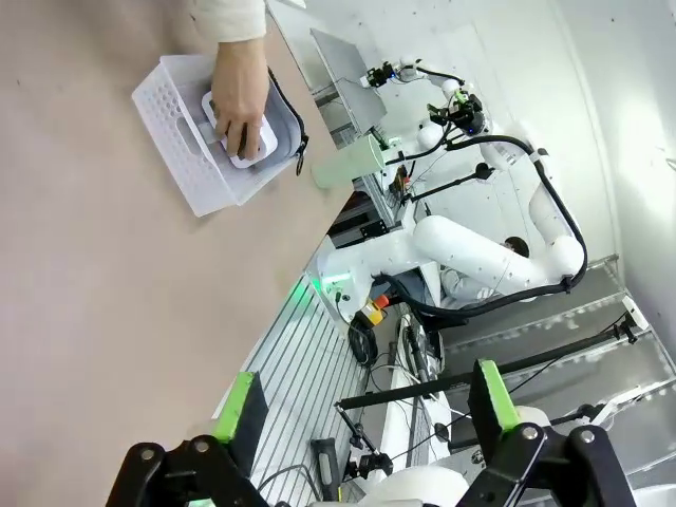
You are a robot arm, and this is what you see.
farther of pixel <484, 27> and pixel <294, 128> ... Pixel <484, 27>.
pixel <373, 226> z-depth ... 231 cm.
pixel <199, 479>/pixel <407, 209> closer to camera ... Pixel <199, 479>.
lens-to-pixel <406, 435> distance ... 102 cm.
pixel <552, 394> camera range ... 267 cm.
pixel <552, 394> ↔ pixel <406, 435> distance ... 235 cm.
straight-line distance pixel <484, 27> to pixel <294, 128> ... 277 cm.
